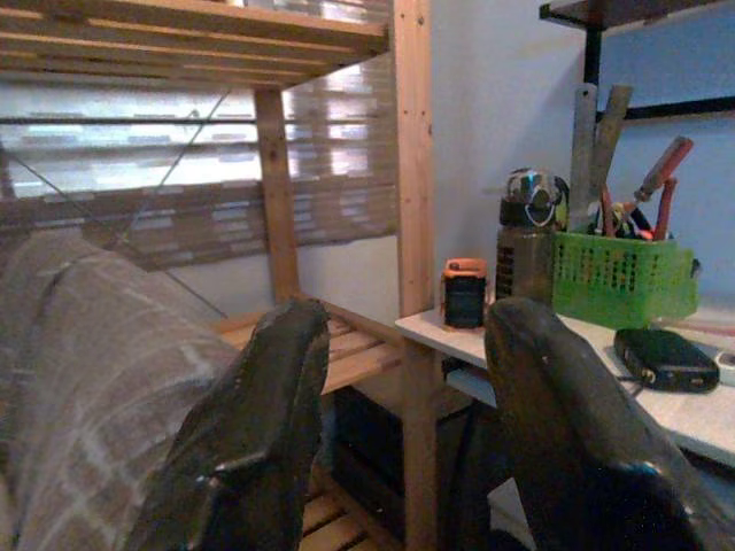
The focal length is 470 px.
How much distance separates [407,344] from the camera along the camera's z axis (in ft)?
2.196

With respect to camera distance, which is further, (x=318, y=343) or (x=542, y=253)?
(x=542, y=253)

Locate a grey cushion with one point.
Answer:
[92,346]

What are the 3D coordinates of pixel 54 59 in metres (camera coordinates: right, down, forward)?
(-0.393, -0.273, 0.578)

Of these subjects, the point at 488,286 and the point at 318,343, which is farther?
the point at 488,286

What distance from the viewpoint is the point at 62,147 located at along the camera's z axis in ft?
2.361

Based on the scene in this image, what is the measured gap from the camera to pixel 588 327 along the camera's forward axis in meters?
0.608

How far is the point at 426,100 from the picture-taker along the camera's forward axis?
61.1 cm

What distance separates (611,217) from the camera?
604 millimetres

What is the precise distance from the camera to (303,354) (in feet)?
0.246

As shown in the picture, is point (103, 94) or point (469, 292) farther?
point (103, 94)

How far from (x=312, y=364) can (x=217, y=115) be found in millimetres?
852

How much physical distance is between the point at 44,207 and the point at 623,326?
0.860m

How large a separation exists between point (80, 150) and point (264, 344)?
0.818m

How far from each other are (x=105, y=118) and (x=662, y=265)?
831 millimetres

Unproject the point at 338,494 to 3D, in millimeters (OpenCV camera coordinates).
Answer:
(-66, 478, 1017)

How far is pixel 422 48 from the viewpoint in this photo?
587 mm

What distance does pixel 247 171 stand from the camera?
2.868 feet
